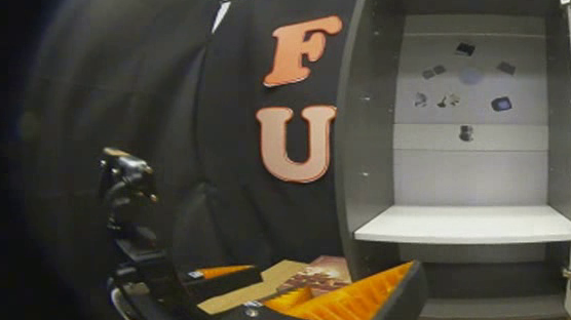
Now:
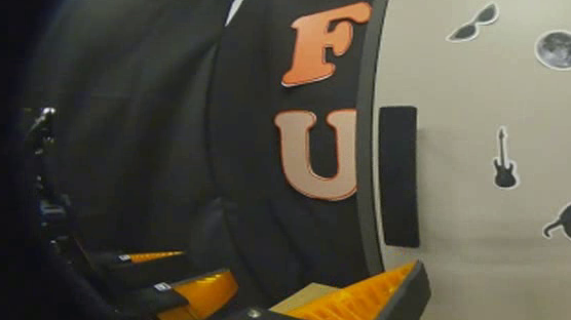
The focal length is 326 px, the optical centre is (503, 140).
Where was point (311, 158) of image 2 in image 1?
[287, 147]
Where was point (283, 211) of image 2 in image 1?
[258, 194]
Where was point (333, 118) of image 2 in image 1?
[307, 113]
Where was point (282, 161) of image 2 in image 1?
[261, 150]
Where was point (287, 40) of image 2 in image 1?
[268, 46]
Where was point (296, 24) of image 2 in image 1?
[276, 32]
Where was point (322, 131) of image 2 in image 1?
[298, 124]
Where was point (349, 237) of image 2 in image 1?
[319, 215]
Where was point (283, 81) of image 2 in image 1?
[265, 82]
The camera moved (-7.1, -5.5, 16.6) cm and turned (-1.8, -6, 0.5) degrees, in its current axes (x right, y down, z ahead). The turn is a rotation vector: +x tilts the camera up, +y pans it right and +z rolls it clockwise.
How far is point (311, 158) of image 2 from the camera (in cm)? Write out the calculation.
Match in image 1: (287, 147)
Lens distortion: too large to triangulate
Estimated depth ≈ 83.6 cm
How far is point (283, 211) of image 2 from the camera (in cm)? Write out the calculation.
Match in image 1: (258, 194)
Lens distortion: too large to triangulate
Estimated depth ≈ 85.0 cm
